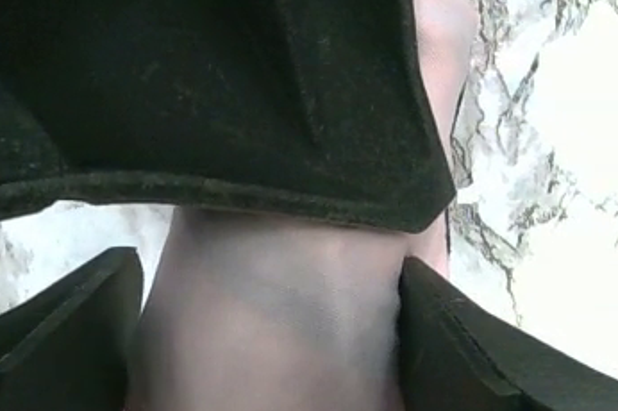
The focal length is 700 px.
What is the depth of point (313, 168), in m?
0.105
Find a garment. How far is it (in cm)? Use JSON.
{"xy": [263, 402], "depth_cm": 11.3}
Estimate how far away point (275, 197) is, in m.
0.100
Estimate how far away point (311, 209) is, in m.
0.106
